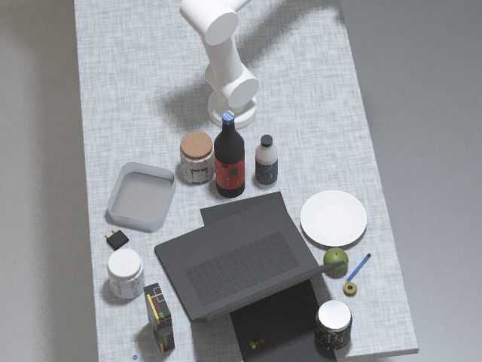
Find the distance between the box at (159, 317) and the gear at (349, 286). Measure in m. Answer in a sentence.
The estimated distance from the gear at (349, 286) to the box at (159, 317) is 0.51 meters.

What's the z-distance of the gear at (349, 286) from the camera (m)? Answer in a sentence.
The image puts the gear at (349, 286) at a depth of 3.11 meters.

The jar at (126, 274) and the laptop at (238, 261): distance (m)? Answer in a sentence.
Measured point to point, the jar at (126, 274) and the laptop at (238, 261) are 0.30 meters apart.

